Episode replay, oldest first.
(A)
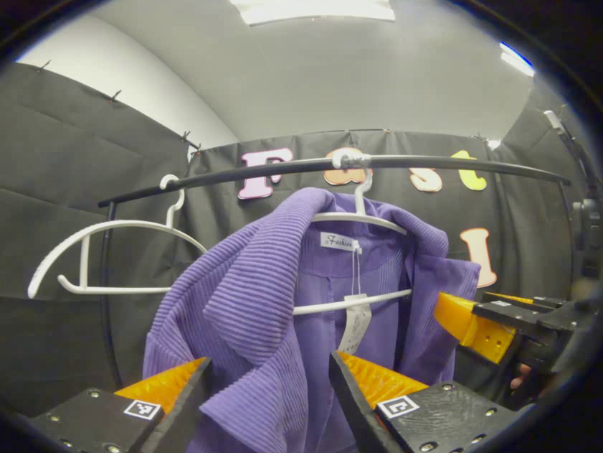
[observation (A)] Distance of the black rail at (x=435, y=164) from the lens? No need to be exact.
280 mm

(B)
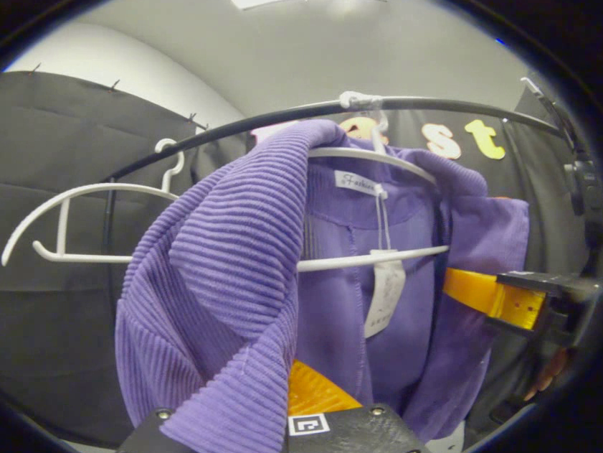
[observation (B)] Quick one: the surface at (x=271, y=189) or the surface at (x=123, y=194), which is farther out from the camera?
The surface at (x=123, y=194)

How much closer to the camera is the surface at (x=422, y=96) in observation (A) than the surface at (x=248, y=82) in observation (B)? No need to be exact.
433 mm

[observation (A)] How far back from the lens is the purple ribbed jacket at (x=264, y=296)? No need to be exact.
122 mm

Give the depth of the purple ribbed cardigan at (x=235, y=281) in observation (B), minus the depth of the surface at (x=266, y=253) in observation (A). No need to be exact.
-60 mm

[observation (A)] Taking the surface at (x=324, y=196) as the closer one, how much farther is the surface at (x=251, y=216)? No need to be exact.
1019 mm

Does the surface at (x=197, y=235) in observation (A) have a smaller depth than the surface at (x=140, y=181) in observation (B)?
No

